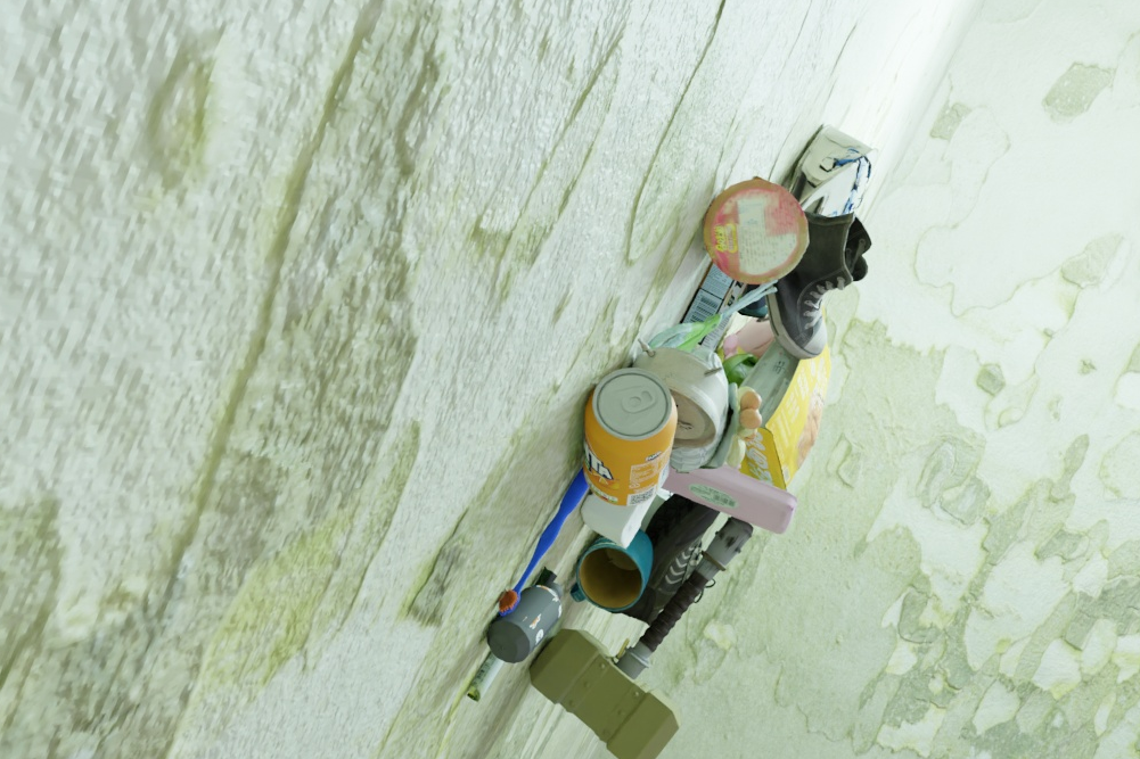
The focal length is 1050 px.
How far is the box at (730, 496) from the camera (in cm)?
134.6
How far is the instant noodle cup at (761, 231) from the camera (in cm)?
101.9
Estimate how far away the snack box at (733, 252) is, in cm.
115.0
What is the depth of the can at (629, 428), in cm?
93.1
